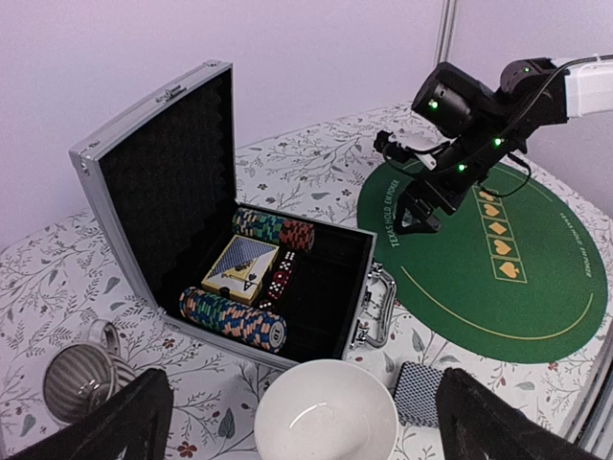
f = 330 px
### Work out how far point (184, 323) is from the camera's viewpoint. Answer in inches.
Approximately 12.9 in.

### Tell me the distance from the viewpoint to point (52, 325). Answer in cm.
Approximately 33.6 cm.

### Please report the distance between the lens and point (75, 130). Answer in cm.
Approximately 42.2 cm.

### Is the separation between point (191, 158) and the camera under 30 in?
Yes.

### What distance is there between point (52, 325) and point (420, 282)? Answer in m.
Approximately 0.500 m.

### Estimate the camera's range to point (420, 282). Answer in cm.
Approximately 40.6 cm.

